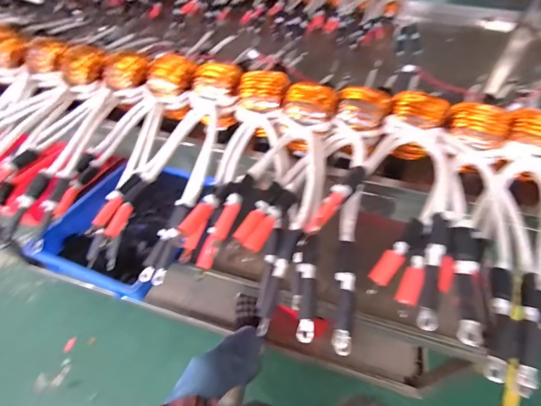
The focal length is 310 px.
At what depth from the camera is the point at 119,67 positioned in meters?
0.450

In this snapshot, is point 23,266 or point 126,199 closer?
point 126,199

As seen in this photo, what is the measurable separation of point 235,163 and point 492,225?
0.945ft

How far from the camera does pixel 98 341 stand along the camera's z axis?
114.0 centimetres

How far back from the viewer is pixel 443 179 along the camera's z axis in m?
0.290

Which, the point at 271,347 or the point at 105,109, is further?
the point at 271,347

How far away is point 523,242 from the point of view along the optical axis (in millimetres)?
287

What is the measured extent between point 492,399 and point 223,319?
94.6cm

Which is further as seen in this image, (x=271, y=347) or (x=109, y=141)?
(x=271, y=347)

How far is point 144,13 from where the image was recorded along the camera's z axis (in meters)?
0.777

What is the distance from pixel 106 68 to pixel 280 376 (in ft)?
3.463

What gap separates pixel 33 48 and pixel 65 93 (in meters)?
0.100

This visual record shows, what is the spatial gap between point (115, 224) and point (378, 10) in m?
0.801

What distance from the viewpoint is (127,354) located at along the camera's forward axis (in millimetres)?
1124

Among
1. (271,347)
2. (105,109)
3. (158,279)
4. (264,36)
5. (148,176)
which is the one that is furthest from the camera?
(271,347)

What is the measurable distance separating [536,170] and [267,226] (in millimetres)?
306

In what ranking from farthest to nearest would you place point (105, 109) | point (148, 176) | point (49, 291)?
point (49, 291) → point (105, 109) → point (148, 176)

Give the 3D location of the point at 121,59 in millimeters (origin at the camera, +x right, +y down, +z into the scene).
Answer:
(-224, -215, 460)

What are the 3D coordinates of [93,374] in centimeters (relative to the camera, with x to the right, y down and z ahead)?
(-62.6, 60.6, 108.4)

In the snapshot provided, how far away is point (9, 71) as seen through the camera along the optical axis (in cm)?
46.4

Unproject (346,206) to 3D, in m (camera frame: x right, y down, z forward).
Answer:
(0.079, 0.004, 0.320)

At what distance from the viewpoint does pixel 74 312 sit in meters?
1.248

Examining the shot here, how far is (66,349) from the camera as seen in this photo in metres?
1.112
